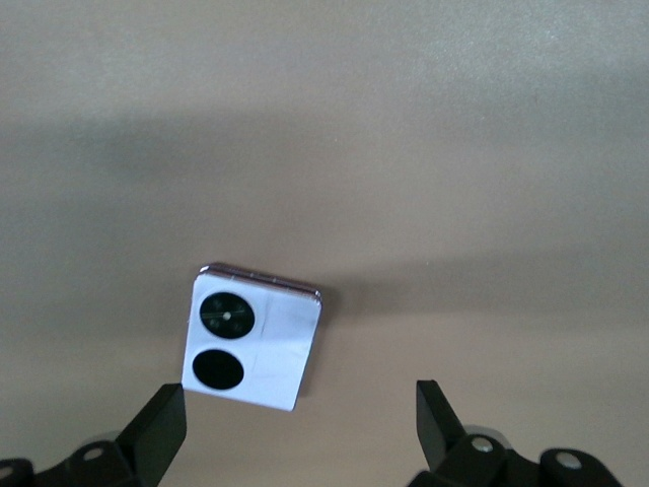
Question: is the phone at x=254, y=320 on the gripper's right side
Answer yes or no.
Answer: No.

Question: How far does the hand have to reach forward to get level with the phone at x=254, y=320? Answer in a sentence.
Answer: The forward distance from the fingertips along the gripper's pointing direction to the phone at x=254, y=320 is 62 mm.

